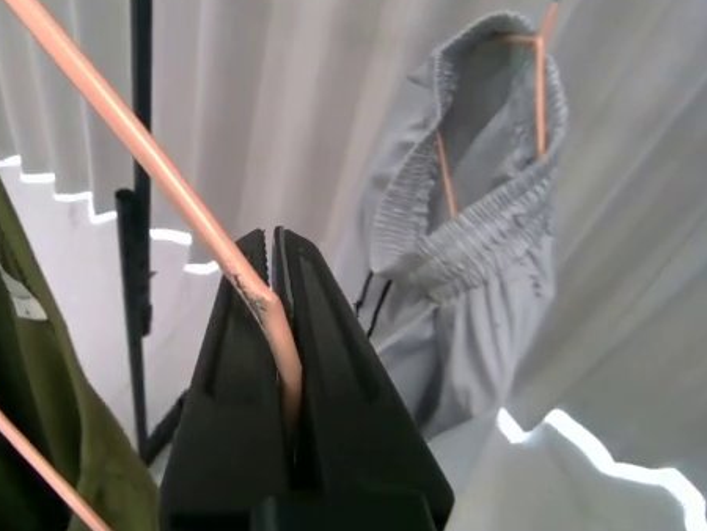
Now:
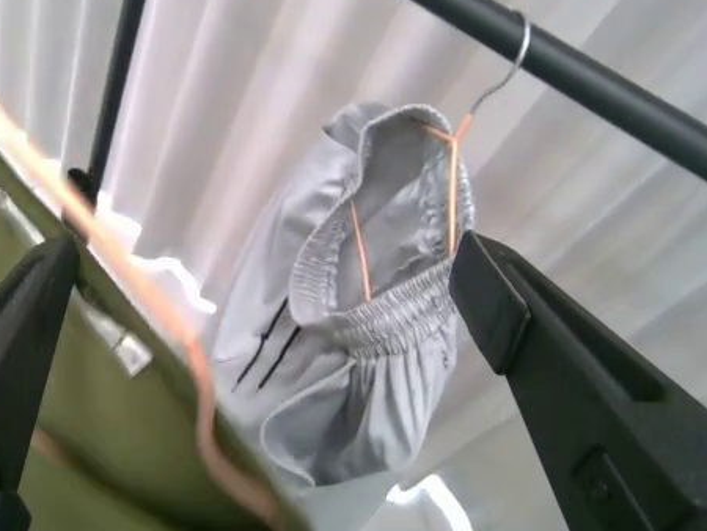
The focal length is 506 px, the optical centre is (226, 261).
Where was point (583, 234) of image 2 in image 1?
[674, 118]
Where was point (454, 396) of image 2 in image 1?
[561, 326]
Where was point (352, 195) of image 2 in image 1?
[435, 133]
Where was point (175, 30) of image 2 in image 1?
[177, 28]
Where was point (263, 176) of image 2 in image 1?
[302, 150]
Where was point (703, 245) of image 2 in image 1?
out of view
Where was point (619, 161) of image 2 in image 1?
[703, 24]
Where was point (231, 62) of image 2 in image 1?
[242, 43]
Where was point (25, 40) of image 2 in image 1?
[34, 81]
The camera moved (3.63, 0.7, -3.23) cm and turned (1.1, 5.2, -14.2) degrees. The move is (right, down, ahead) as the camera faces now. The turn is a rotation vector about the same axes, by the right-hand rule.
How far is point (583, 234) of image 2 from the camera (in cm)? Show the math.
Same point in image 1: (674, 118)
Lens distortion: too large to triangulate
Depth ≈ 88.2 cm
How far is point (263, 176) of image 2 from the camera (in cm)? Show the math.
Same point in image 1: (302, 150)
Lens distortion: small
With the camera's turn undone = (302, 150) rotated by (-1.1, -5.2, 14.2) degrees = (279, 177)
Disparity in x = 279 - 263 = 16 px
Pixels from centre = 279 - 226 = 53 px
Depth = (focal length × move right - pixels from centre × move ahead) / disparity = (506 × 3.63 - 53 × (-3.23)) / 16 = (1836.78 - (-171.19)) / 16 = 2007.97 / 16 = 125.5 cm
